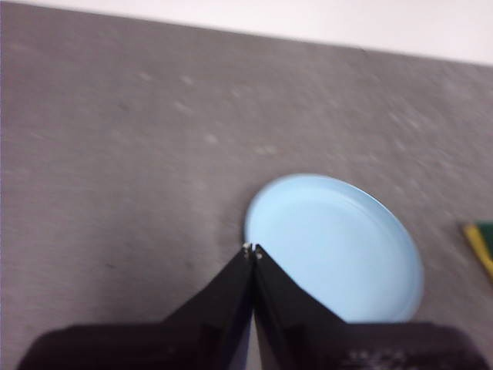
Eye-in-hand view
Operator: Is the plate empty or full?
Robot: The plate is empty.
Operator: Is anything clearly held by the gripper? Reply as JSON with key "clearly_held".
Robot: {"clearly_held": false}
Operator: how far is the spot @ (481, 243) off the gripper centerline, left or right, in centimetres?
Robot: right: 29.2 cm
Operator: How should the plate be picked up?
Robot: Grip it gently by the rim.
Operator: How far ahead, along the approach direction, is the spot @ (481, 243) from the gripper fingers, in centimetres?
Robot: approx. 27.9 cm
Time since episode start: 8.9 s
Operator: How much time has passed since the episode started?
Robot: 8.9 s have passed since the episode started.
